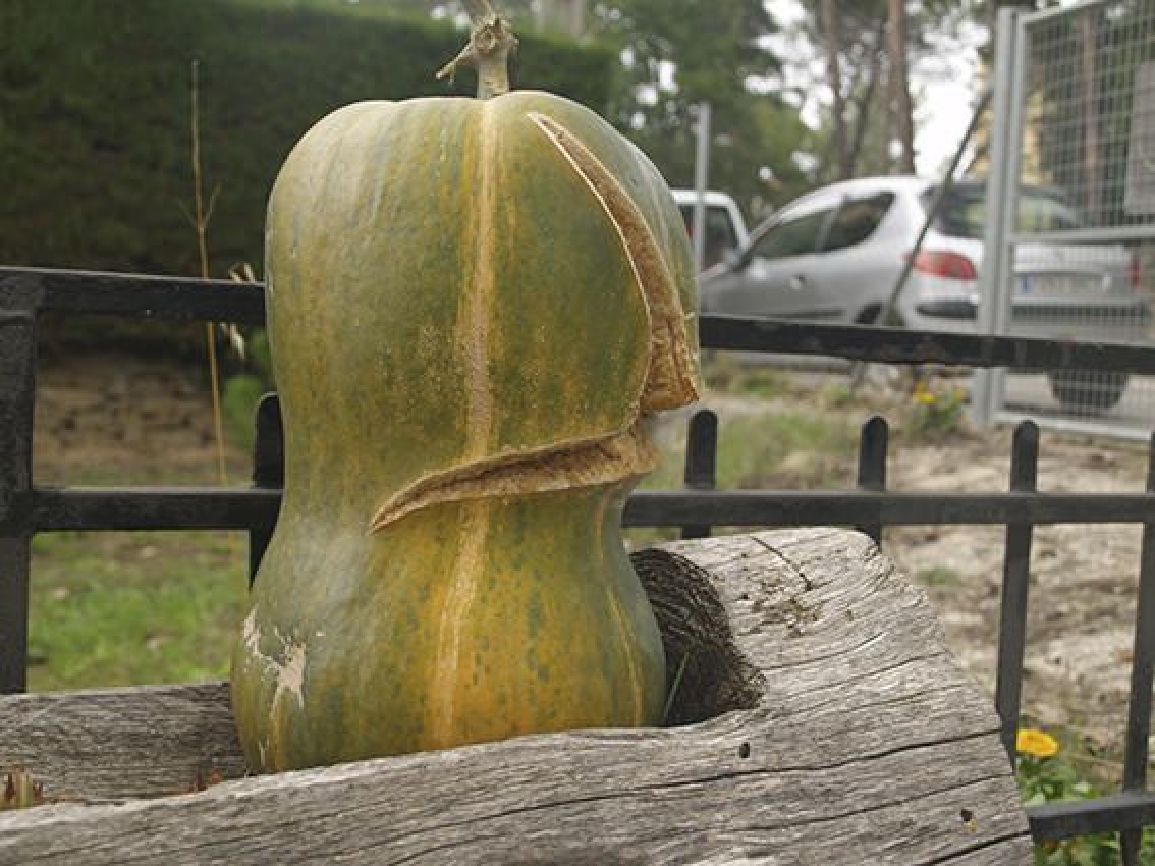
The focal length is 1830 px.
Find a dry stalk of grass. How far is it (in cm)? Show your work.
Location: (200, 243)
Endpoints: (192, 64), (225, 483)
Apparent span = sqrt((225 - 192)^2 + (483 - 64)^2) = 420 px
Real span ≈ 40.0 cm
Distance = focal length * real span / apparent span = 1830 * 40.0 / 420 = 174.3 cm
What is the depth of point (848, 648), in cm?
140.6
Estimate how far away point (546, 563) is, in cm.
133.4
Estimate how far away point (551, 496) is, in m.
1.33
